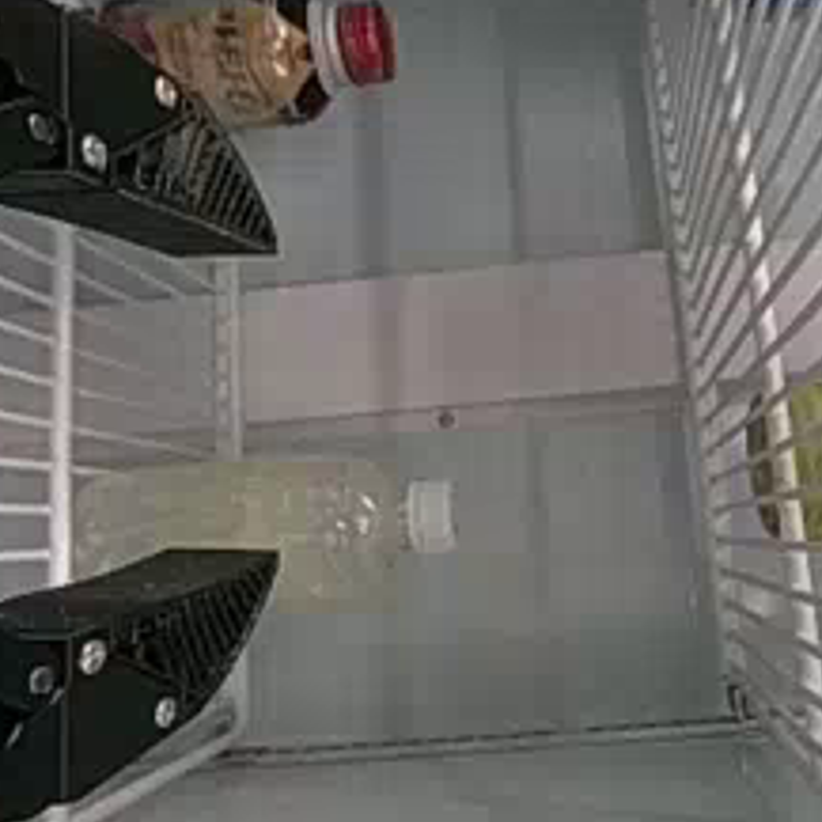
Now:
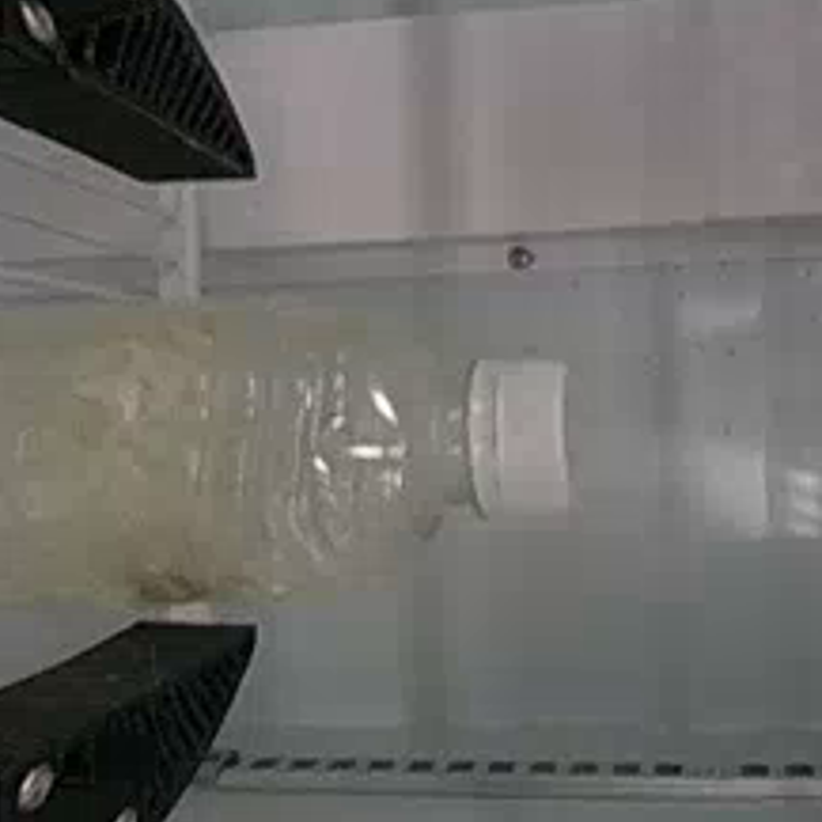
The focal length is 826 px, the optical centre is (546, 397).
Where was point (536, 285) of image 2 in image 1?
[455, 438]
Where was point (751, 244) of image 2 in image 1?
[585, 407]
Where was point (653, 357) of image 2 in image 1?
[530, 479]
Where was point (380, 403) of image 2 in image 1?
[365, 500]
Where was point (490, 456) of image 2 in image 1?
[416, 524]
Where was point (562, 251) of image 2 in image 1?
[470, 417]
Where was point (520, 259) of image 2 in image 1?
[445, 422]
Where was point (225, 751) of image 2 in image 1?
[259, 747]
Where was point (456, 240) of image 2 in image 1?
[404, 411]
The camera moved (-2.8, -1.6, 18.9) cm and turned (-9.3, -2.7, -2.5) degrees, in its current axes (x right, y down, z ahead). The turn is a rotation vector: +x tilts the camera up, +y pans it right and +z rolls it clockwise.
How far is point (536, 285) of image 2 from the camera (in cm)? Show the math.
Same point in image 1: (455, 438)
Lens distortion: small
With the camera's turn undone = (455, 438) rotated by (9.3, 2.7, 2.5) degrees = (495, 300)
Disparity in x = 495 - 536 = -41 px
Pixels from centre = 495 - 546 = -51 px
Depth = (focal length * move right - pixels from centre * move ahead) / disparity = (826 * (-2.8) - (-51) * 18.9) / (-41) = (-2312.8 - (-963.9)) / (-41) = -1348.9 / (-41) = 32.9 cm
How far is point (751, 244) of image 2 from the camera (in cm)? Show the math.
Same point in image 1: (585, 407)
Lens distortion: small
With the camera's turn undone = (585, 407) rotated by (9.3, 2.7, 2.5) degrees = (627, 274)
Disparity in x = 627 - 751 = -124 px
Pixels from centre = 627 - 546 = 81 px
Depth = (focal length * move right - pixels from centre * move ahead) / disparity = (826 * (-2.8) - 81 * 18.9) / (-124) = (-2312.8 - 1530.9) / (-124) = -3843.7 / (-124) = 31.0 cm
